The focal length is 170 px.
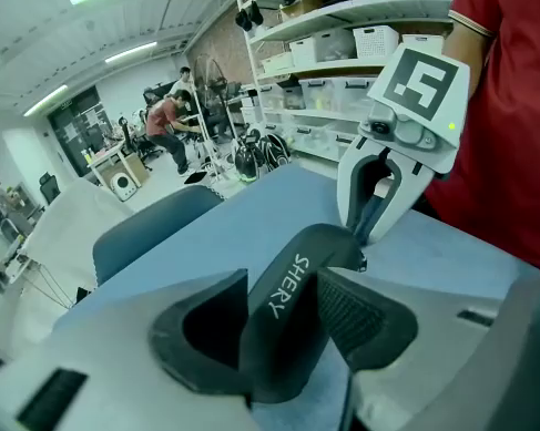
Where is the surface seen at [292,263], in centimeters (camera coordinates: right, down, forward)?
(1.5, 3.4, 11.6)

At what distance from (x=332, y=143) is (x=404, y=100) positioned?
1.602 metres

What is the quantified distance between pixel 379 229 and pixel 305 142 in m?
1.848

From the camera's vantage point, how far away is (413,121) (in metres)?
0.105

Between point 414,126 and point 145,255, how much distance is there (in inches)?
16.10

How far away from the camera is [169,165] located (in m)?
2.969

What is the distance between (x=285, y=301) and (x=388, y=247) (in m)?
0.157

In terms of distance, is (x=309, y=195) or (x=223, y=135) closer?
(x=309, y=195)

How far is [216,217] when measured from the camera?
29.1cm

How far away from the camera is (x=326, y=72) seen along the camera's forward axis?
1.097 m

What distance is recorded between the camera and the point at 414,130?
0.107 m

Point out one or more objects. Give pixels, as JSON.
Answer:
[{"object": "glasses case", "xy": [287, 295]}]

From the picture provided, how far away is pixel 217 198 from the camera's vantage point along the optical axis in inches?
14.00

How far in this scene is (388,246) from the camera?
0.184 m

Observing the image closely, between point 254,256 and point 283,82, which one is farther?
point 283,82

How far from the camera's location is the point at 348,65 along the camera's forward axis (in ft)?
2.878

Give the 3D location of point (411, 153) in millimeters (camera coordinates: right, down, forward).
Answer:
(134, -55, 120)

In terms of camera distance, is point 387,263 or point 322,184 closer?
point 387,263
